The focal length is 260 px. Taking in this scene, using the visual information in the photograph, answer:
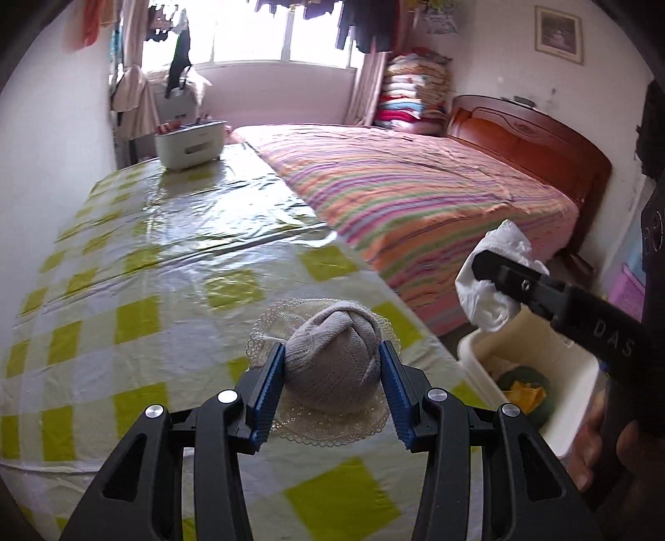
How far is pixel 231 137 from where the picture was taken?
1.24m

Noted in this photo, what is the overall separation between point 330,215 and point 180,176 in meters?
0.43

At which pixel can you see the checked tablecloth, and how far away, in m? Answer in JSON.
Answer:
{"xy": [166, 271], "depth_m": 0.266}

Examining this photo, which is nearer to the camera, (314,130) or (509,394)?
(509,394)

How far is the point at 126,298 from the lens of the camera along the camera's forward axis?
0.22 metres

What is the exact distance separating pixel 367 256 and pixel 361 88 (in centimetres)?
291.9

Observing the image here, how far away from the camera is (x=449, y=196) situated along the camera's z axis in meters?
0.53

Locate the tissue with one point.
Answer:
[486, 295]

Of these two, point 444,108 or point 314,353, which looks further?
point 444,108

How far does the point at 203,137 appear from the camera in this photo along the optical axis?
556 mm

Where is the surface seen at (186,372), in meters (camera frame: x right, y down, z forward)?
(-0.120, 0.074, 0.176)

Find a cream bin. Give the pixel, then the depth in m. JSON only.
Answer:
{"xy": [519, 333], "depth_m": 0.313}

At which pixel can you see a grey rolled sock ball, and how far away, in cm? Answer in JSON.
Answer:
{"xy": [333, 353], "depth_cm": 10.8}

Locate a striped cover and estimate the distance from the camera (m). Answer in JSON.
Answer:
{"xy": [415, 196], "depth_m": 0.497}

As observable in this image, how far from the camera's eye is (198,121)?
0.61m

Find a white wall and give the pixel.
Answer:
[50,146]

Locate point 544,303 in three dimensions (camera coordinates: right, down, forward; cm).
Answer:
(11.5, 1.1, 10.3)

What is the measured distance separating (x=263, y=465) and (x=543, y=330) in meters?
0.40

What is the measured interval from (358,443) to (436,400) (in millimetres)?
112

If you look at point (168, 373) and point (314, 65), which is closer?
point (168, 373)

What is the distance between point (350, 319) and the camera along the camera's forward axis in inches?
4.73

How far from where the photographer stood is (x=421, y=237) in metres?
0.40

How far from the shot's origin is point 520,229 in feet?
2.04
